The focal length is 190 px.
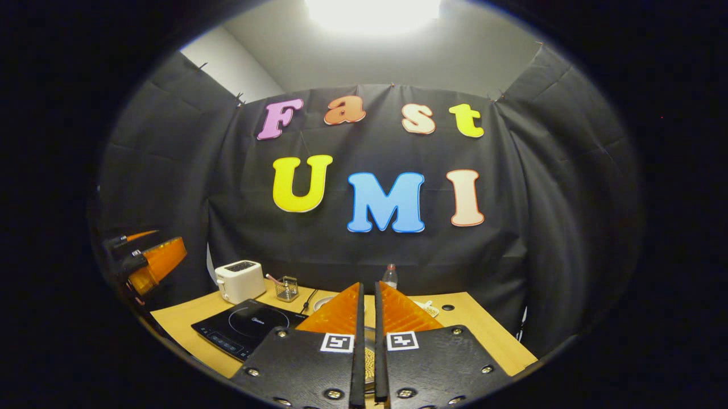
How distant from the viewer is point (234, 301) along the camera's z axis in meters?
0.461

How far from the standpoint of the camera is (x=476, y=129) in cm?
81.2

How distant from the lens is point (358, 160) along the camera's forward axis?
887mm

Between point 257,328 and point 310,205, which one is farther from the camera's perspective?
point 310,205

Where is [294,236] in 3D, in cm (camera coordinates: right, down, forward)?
(-35.1, 15.3, 85.0)

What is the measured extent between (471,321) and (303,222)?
88.0cm

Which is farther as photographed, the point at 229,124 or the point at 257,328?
the point at 229,124

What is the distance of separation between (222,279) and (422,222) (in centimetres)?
87.4

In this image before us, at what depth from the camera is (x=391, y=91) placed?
96.1cm

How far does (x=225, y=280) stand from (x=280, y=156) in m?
0.781

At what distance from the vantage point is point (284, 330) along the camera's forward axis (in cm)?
6.3

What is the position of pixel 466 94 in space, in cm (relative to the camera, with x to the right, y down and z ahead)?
(70.8, -91.3, 88.1)

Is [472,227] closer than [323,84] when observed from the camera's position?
Yes

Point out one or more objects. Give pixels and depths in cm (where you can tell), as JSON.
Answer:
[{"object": "cooktop", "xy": [247, 326], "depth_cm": 32.5}, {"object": "white toaster", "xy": [240, 280], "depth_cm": 51.4}, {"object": "pot", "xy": [370, 354]}]

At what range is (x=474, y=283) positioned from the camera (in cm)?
68.9

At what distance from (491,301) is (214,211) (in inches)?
64.66

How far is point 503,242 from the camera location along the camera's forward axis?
672 millimetres

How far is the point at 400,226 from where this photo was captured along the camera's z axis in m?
0.801
